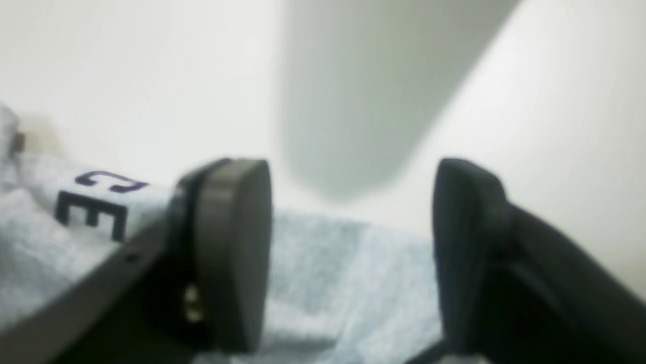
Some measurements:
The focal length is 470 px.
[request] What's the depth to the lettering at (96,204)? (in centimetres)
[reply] Maybe 21.9 centimetres.
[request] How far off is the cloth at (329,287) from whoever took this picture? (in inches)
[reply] Close to 8.1 inches.
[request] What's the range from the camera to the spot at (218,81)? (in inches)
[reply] 9.8 inches, roughly.
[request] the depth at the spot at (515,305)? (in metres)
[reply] 0.075 metres from the camera.
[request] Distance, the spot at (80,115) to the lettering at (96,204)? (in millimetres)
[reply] My estimate is 59 millimetres.
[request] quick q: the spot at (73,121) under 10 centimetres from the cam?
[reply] nope
